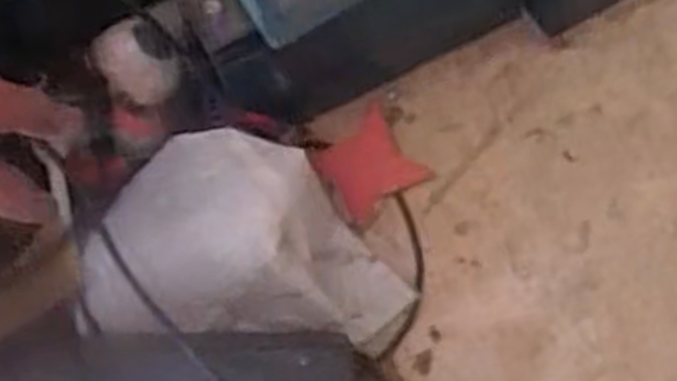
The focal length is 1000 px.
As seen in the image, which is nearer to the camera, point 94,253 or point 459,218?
point 94,253

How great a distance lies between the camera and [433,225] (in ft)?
2.35

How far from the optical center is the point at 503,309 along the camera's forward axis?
697 mm

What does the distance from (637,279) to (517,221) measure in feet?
0.31

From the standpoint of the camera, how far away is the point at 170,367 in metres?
0.60

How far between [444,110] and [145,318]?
26.4 centimetres

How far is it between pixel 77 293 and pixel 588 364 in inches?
13.62

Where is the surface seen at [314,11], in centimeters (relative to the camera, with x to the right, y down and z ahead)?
(-1.2, -9.9, 56.4)

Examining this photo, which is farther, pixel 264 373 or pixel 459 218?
pixel 459 218

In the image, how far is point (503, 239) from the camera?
712mm

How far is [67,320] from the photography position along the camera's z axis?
0.65 m

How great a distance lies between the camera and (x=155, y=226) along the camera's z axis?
2.102ft

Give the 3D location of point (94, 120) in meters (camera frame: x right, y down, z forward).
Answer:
(-0.155, -0.044, 0.662)

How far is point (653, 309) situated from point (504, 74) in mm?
205

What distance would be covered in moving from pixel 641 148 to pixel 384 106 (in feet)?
0.63

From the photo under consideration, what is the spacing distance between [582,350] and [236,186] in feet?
0.87

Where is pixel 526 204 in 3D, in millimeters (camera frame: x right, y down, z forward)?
(137, 10, 717)

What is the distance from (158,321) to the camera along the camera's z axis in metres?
0.63

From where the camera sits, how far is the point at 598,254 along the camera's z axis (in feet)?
2.30

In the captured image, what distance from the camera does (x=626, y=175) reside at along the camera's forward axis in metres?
0.72
